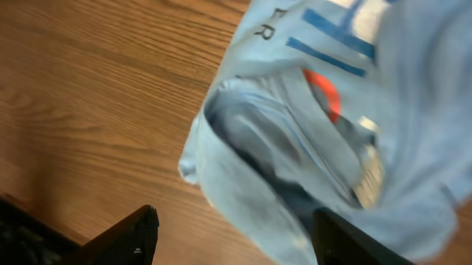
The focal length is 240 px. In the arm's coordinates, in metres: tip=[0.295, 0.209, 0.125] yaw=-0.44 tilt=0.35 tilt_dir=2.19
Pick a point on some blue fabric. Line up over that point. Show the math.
Blue fabric: at (274, 160)
Spot straight below the gripper: (267, 156)
Gap right in the picture ≈ 0.006 m
Gap up in the picture ≈ -0.003 m
Picture right, in the arm's axes = (cos(yaw), sin(yaw)) = (cos(-0.44), sin(-0.44)) = (0.905, -0.426)
Picture up, in the arm's axes = (-sin(yaw), cos(yaw)) = (0.426, 0.905)
Move = gap right · picture right + gap up · picture up = 0.006 · (0.905, -0.426) + (-0.003) · (0.426, 0.905) = (0.004, -0.005) m
Target = tip + move = (0.295, 0.209) + (0.004, -0.005) = (0.299, 0.204) m
Length of the move = √(0.004² + (-0.005)²) = 0.006 m
Lined up already (within 0.02 m)? 0.006 < 0.02, so yes
